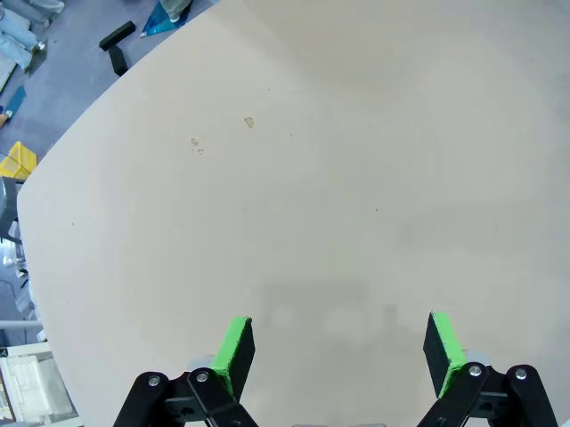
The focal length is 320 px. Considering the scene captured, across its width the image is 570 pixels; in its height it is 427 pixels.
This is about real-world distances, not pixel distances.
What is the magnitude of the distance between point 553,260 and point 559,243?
0.015m

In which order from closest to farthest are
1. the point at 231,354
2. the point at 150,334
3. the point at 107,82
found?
1. the point at 231,354
2. the point at 150,334
3. the point at 107,82

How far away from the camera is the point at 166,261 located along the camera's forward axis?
283mm

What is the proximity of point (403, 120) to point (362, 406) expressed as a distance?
23.3 cm

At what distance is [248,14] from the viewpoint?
312 millimetres

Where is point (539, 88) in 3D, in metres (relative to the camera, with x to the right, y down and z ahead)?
(0.236, -0.120, 0.213)

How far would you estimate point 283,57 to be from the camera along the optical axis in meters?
0.288

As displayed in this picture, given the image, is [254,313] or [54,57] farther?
[54,57]

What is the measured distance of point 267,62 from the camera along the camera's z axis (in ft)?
0.958

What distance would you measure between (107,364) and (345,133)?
333 mm

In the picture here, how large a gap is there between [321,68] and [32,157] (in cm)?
223.9

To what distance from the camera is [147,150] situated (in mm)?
314

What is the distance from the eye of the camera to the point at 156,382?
3.74 inches

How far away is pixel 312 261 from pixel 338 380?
0.315ft

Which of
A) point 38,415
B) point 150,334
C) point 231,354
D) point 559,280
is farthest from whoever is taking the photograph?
point 38,415

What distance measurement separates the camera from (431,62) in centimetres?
24.7

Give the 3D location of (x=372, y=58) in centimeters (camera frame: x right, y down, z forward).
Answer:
(8.1, -14.6, 26.3)

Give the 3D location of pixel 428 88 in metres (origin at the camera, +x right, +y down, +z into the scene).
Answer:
(0.125, -0.112, 0.244)

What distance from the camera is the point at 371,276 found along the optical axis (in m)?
0.233

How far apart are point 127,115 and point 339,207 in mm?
266

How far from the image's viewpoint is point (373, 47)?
0.264 m

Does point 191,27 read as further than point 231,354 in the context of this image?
Yes

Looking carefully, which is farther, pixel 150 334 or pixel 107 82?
pixel 107 82
